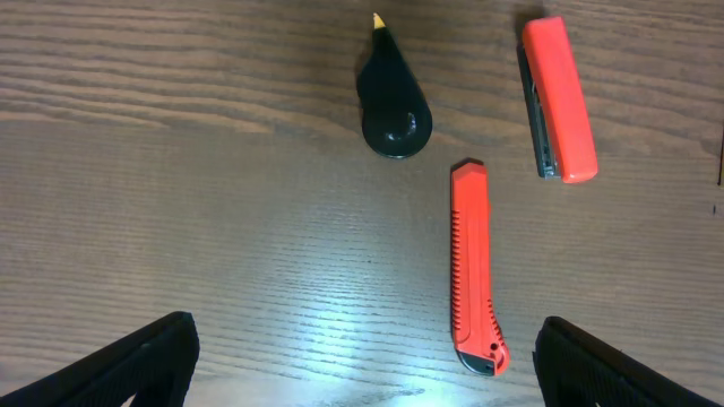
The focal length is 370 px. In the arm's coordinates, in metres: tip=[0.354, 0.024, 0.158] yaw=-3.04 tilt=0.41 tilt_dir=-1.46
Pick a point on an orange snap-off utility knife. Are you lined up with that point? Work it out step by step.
Orange snap-off utility knife: pixel (481, 346)
Going straight down, the gripper lands at: (363, 239)
Error right in the picture ≈ 0.082 m
Error up in the picture ≈ -0.072 m
Picture right, in the arm's axes = (cos(yaw), sin(yaw)) = (cos(-3.04), sin(-3.04)) = (-0.995, -0.101)
Picture up, in the arm's axes = (-sin(yaw), cos(yaw)) = (0.101, -0.995)
Move = error right * picture right + error up * picture up = 0.082 * (-0.995, -0.101) + (-0.072) * (0.101, -0.995) = (-0.089, 0.063) m
Goal = tip + move = (0.354, 0.024) + (-0.089, 0.063) = (0.265, 0.087) m
Distance to move = sqrt((-0.089)^2 + 0.063^2) = 0.109 m
Lined up (within 0.02 m)? 0.109 >= 0.02, so no
